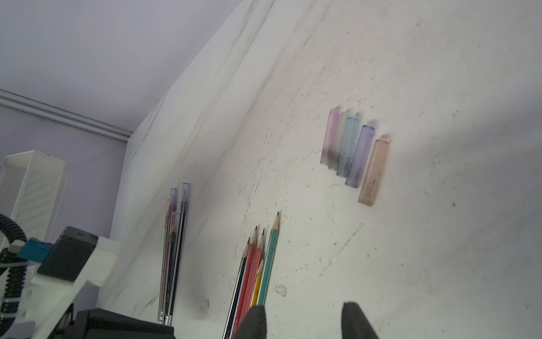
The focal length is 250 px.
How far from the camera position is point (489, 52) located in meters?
0.14

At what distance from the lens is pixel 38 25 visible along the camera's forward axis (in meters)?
0.56

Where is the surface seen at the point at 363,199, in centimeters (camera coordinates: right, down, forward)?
(7.2, 2.1, 18.6)

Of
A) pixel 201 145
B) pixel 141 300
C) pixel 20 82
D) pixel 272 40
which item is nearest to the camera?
pixel 272 40

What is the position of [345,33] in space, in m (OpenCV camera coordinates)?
(0.074, -0.124, 0.241)

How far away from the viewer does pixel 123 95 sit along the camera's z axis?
2.430ft

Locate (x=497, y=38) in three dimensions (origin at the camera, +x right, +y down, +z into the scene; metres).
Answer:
(0.140, -0.075, 0.141)

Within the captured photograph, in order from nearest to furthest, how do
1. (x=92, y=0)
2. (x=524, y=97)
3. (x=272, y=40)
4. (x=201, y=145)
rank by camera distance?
(x=524, y=97) < (x=272, y=40) < (x=201, y=145) < (x=92, y=0)

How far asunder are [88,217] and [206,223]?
1.968 ft

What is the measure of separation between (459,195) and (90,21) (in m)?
0.68

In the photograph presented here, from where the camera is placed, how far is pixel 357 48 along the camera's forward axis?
0.739 ft

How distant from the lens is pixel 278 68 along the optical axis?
1.029ft

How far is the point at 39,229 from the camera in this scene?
2.030 feet

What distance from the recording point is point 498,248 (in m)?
0.12

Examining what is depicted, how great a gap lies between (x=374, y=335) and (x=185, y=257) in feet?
1.16

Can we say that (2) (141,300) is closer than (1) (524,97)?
No

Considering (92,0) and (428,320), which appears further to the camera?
(92,0)

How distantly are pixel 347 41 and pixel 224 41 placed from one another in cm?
29.0

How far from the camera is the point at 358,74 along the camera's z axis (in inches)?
8.56

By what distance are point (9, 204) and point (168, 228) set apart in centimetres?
46.5

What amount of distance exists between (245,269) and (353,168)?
151mm

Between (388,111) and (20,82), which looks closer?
(388,111)

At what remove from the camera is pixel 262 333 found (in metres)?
0.09
